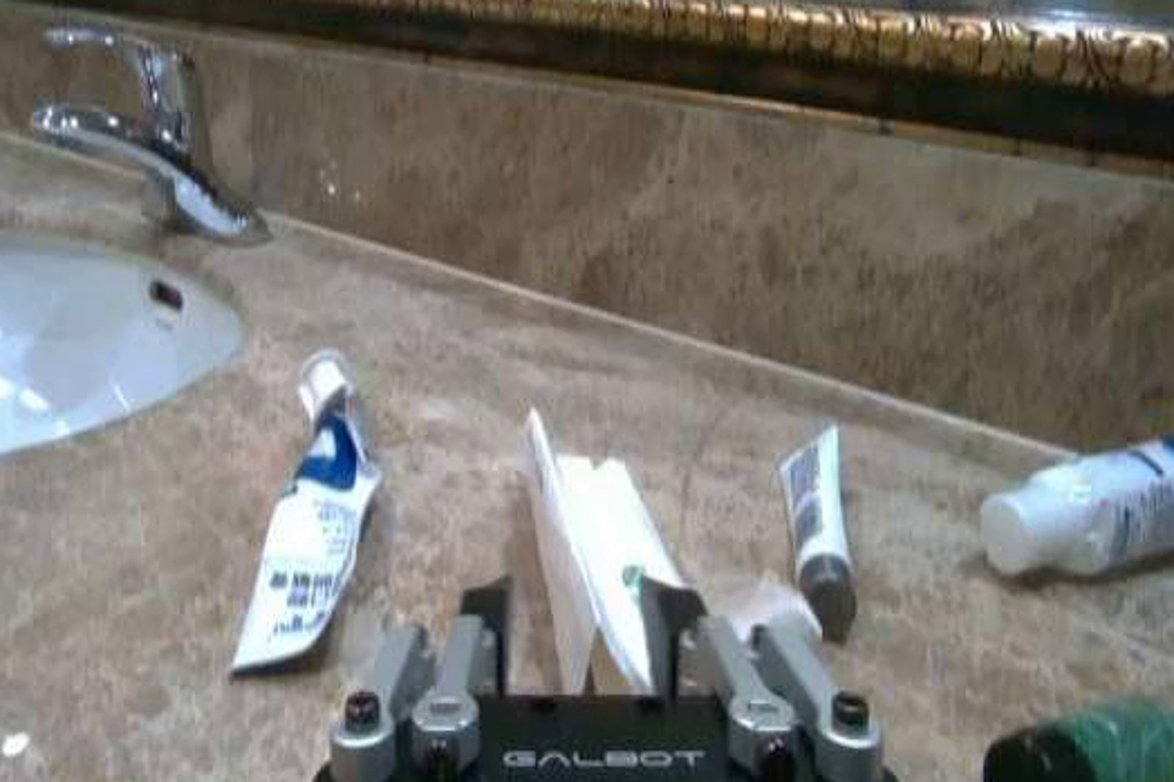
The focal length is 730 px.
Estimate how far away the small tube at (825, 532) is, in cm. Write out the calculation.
Physical size ≈ 2.3 cm
Opposite edges: (791, 536), (847, 530)
Size in pixels = √((847 − 791)² + (536 − 530)²) = 56 px
Depth = focal length × physical size ÷ size in pixels = 730 × 2.3 ÷ 56 = 30.0 cm
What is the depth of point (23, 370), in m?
0.59
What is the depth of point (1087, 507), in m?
0.31
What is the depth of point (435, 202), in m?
0.61
